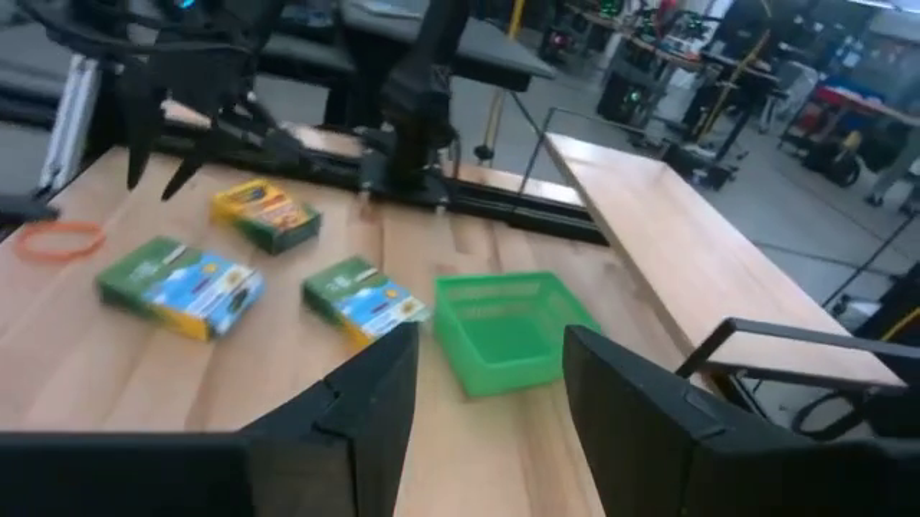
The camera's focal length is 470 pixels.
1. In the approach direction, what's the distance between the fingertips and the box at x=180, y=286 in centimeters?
Roughly 25.8 centimeters ahead of the tips.
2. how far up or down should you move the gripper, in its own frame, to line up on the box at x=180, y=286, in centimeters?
It's 10.0 centimeters down.
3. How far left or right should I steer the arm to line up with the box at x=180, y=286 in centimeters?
Something like 24.2 centimeters to the left.
